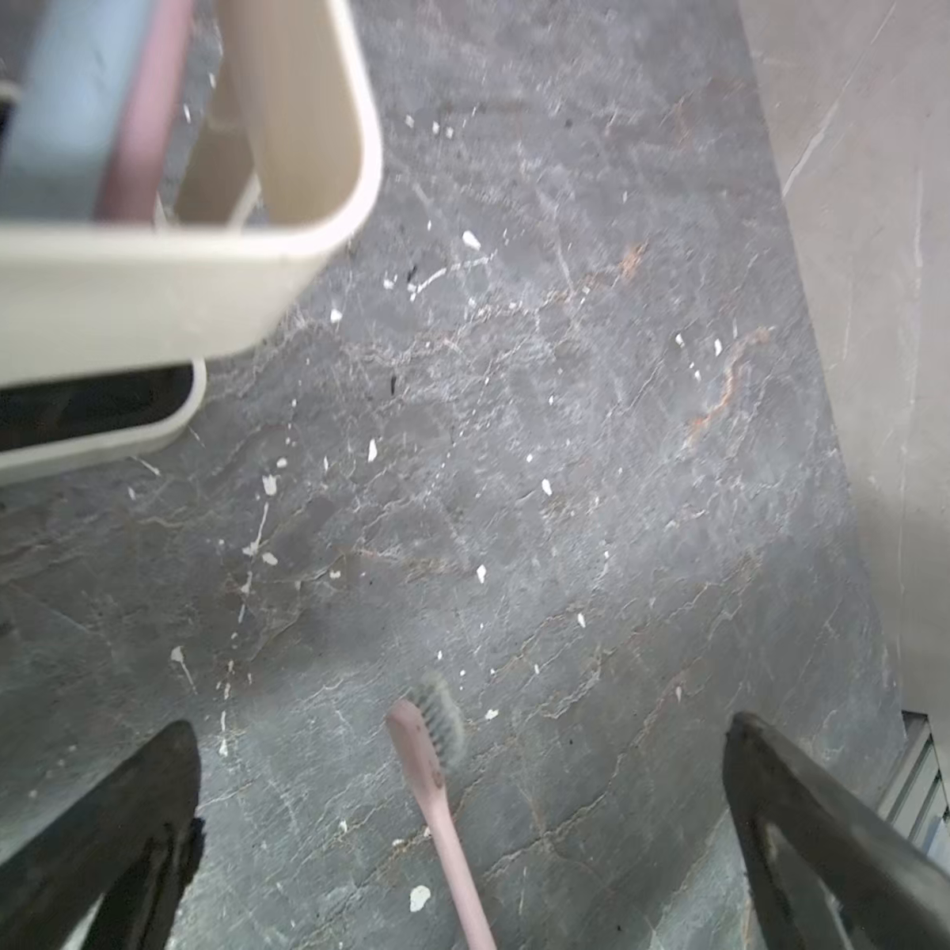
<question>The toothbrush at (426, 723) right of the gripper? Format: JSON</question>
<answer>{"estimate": false}</answer>
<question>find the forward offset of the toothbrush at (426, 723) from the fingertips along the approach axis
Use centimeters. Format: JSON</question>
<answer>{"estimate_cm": 6.1}</answer>
